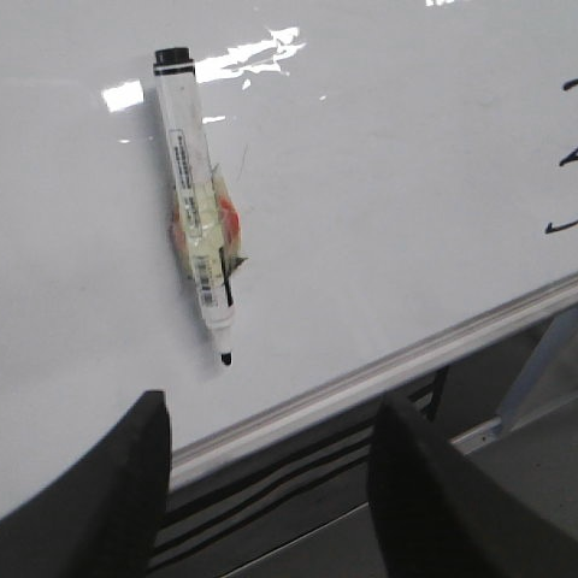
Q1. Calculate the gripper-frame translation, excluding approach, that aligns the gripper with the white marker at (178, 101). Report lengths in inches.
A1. Left 1.3 inches and up 2.0 inches.

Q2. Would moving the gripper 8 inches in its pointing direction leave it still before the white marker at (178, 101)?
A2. No.

